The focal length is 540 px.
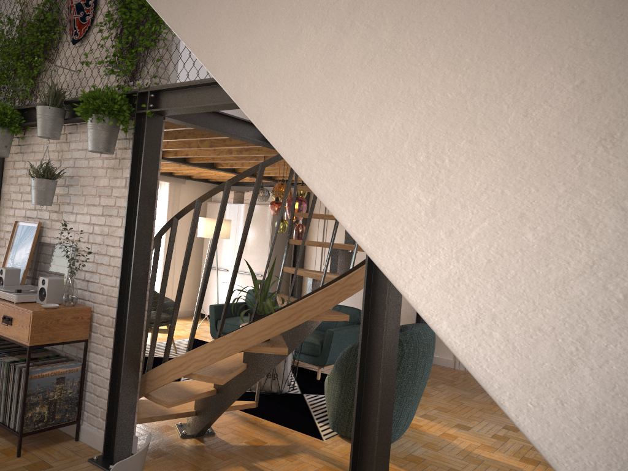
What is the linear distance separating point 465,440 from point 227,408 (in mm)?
2049

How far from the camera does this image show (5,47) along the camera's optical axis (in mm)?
4880

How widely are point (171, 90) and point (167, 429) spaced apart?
261 cm

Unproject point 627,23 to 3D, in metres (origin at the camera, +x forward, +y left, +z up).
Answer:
(0.39, -0.22, 0.14)

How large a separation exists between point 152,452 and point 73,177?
216 cm

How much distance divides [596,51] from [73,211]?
4.39 metres

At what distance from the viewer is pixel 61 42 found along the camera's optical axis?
14.7ft

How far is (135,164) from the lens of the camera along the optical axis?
12.2ft

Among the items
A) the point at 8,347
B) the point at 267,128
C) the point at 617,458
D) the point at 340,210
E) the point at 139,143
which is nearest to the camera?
the point at 617,458

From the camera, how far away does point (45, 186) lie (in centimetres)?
413

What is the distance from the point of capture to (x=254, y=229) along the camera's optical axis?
343 inches

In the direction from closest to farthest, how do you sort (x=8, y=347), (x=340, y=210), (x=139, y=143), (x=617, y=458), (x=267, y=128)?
(x=617, y=458)
(x=340, y=210)
(x=267, y=128)
(x=139, y=143)
(x=8, y=347)

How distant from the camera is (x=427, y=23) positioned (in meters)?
0.48

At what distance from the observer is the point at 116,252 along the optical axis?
12.7ft

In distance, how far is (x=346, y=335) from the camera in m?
6.15

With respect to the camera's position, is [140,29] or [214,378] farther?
[140,29]

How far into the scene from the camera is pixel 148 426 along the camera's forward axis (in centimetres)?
430

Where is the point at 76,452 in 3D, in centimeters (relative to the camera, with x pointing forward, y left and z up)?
(372, 163, -165)

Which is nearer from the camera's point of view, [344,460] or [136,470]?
[136,470]

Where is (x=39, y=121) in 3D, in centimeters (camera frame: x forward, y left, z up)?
(414, 209, 69)

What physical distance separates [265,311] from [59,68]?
8.94 ft

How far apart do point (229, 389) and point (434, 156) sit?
150 inches

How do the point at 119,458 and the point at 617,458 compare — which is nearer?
the point at 617,458
